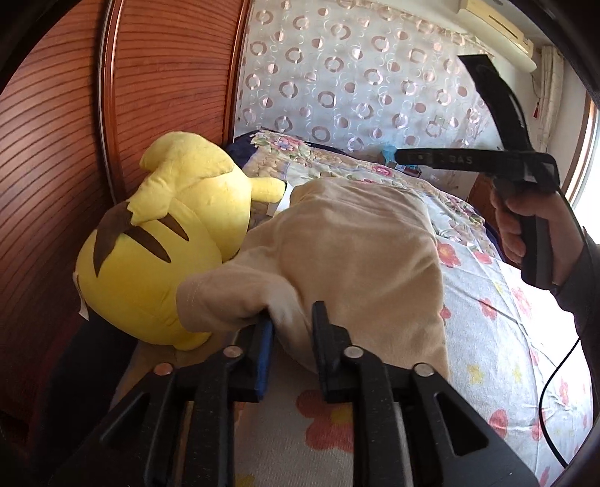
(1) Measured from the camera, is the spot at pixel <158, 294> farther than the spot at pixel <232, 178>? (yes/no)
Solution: No
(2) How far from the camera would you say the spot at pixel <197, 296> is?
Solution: 0.110 m
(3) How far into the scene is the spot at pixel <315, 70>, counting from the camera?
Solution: 1.384 m
